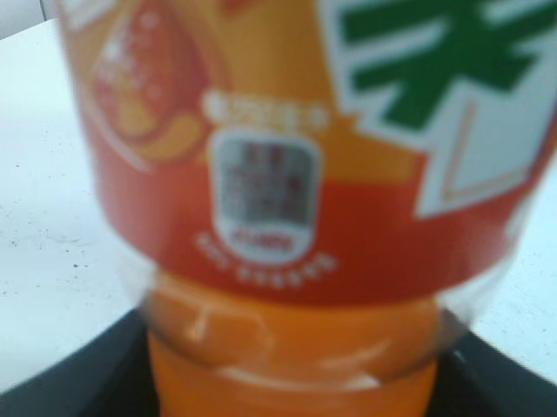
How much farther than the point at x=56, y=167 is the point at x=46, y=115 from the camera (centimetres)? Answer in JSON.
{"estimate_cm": 5}
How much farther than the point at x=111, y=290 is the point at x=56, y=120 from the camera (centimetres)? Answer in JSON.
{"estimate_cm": 12}
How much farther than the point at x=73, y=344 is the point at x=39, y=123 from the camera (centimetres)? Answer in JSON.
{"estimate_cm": 14}
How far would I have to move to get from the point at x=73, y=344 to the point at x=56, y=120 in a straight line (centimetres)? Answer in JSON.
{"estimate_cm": 20}
